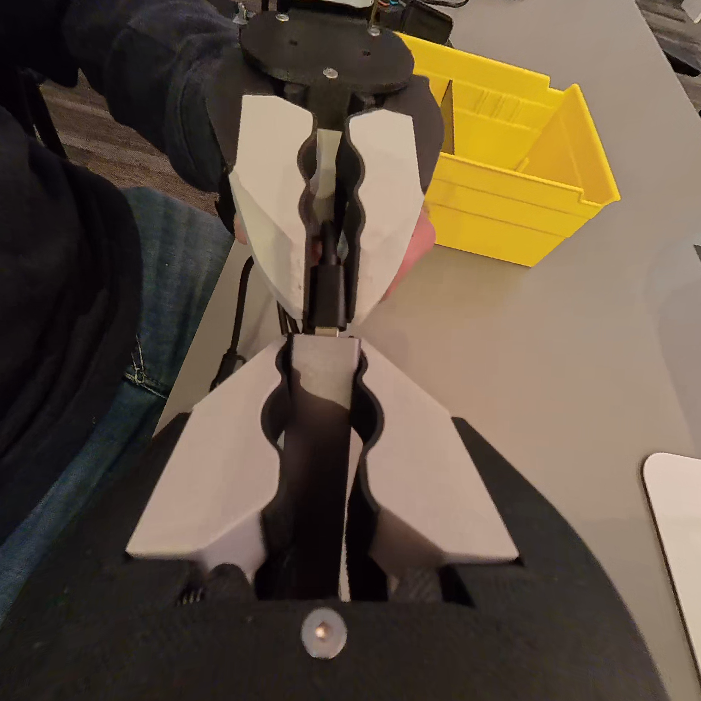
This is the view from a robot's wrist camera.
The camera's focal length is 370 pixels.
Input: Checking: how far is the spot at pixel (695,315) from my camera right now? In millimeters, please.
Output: about 477 mm
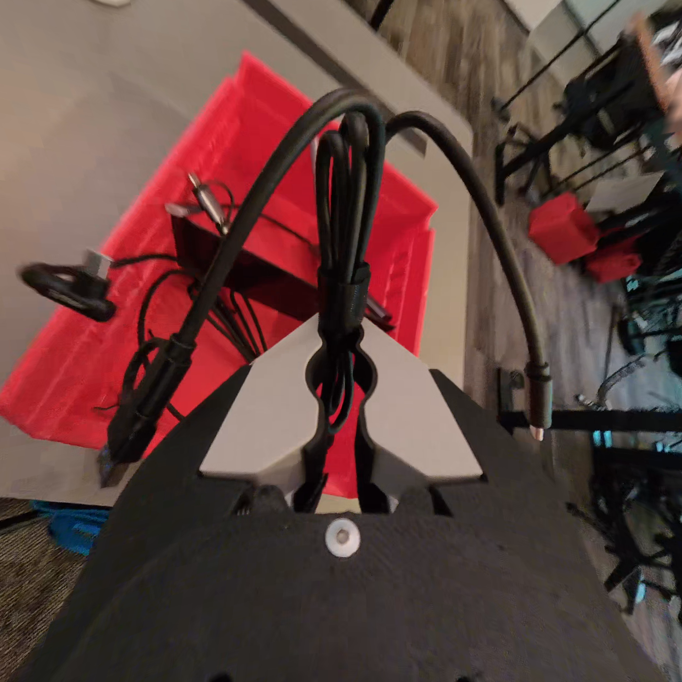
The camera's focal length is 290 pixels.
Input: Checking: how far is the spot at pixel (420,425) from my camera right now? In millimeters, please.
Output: about 75 mm
